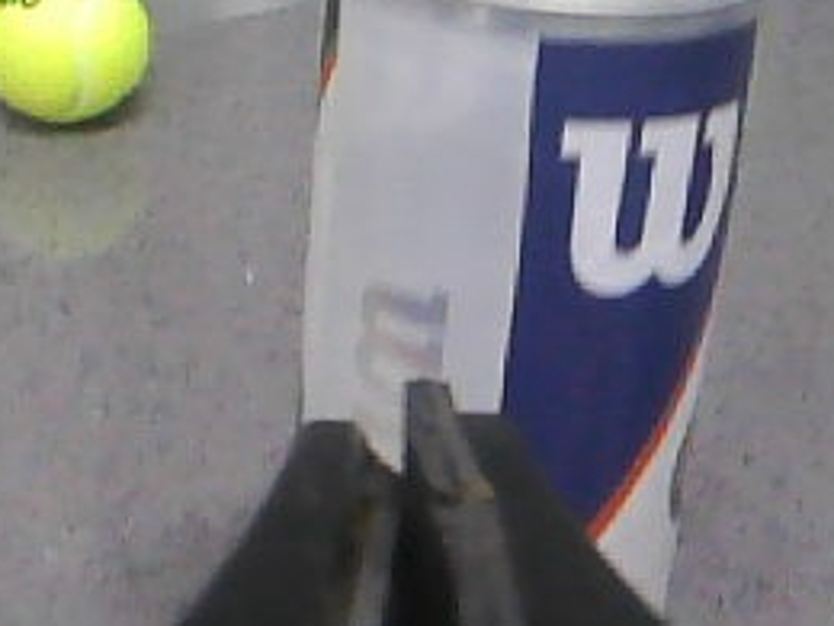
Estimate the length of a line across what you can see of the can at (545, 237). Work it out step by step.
Real span ~ 6.8 cm
Edges: (312, 201), (718, 264)
Span in the image = sqrt((718 - 312)**2 + (264 - 201)**2) = 411 px
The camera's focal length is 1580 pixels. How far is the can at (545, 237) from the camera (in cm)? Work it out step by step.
Depth = focal length * real span / span in the image = 1580 * 6.8 / 411 = 26.1 cm
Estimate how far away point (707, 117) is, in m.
0.24
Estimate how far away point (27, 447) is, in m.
0.43
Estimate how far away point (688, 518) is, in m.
0.43
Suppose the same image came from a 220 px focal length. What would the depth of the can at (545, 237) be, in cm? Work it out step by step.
Depth = focal length * real span / span in the image = 220 * 6.8 / 411 = 3.6 cm
